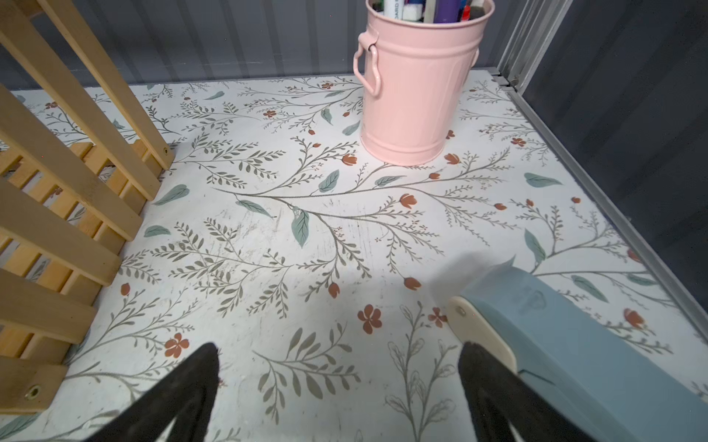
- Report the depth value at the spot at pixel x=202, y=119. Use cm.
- Its depth is about 30.8 cm.
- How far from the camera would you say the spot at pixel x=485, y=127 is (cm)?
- It's about 29.6 cm away.
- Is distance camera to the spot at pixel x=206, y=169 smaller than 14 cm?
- Nope.
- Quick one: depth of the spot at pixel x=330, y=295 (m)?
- It's 0.179 m away.
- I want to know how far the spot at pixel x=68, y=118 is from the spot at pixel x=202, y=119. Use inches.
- Around 6.6 in, point to point.
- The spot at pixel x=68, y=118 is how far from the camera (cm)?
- Around 30.9 cm.
